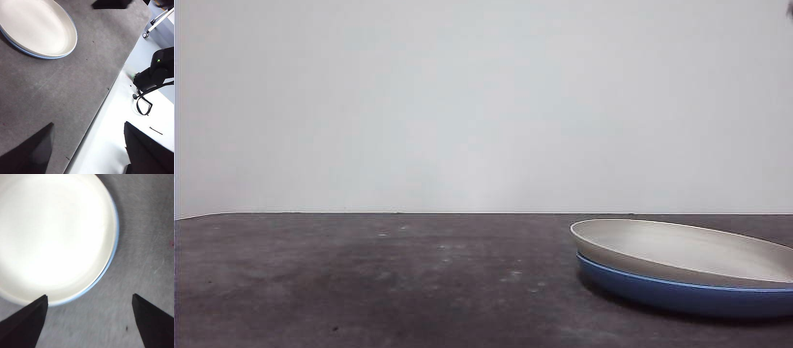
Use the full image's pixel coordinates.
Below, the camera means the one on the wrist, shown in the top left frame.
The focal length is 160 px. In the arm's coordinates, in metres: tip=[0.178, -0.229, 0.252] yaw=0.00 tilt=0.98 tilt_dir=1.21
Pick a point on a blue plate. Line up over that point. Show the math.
Blue plate: at (49, 57)
Going straight down, the gripper lands at: (31, 162)
Offset right in the picture ~ -0.004 m
Offset up in the picture ~ 0.225 m
Picture right, in the arm's axes = (cos(yaw), sin(yaw)) = (cos(0.00), sin(0.00)) = (1.000, 0.000)
Picture up, in the arm's axes = (-sin(yaw), cos(yaw)) = (0.000, 1.000)
Move = offset right * picture right + offset up * picture up = -0.004 * (1.000, 0.000) + 0.225 * (0.000, 1.000) = (-0.004, 0.225) m
Goal = tip + move = (0.178, -0.229) + (-0.004, 0.225) = (0.174, -0.004) m
Length of the move = sqrt((-0.004)**2 + 0.225**2) = 0.225 m
Lined up before the move (within 0.02 m)? 0.225 >= 0.02, so no
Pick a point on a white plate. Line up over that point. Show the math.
White plate: at (36, 27)
Going straight down, the gripper lands at: (31, 162)
Offset right in the picture ~ -0.045 m (measured in the arm's xy plane; from this camera angle, the point appears right of the landing spot)
Offset up in the picture ~ 0.309 m
Picture right, in the arm's axes = (cos(yaw), sin(yaw)) = (cos(0.00), sin(0.00)) = (1.000, 0.000)
Picture up, in the arm's axes = (-sin(yaw), cos(yaw)) = (0.000, 1.000)
Move = offset right * picture right + offset up * picture up = -0.045 * (1.000, 0.000) + 0.309 * (0.000, 1.000) = (-0.045, 0.309) m
Goal = tip + move = (0.178, -0.229) + (-0.045, 0.309) = (0.133, 0.080) m
Length of the move = sqrt((-0.045)**2 + 0.309**2) = 0.312 m
Lined up before the move (within 0.02 m)? 0.312 >= 0.02, so no
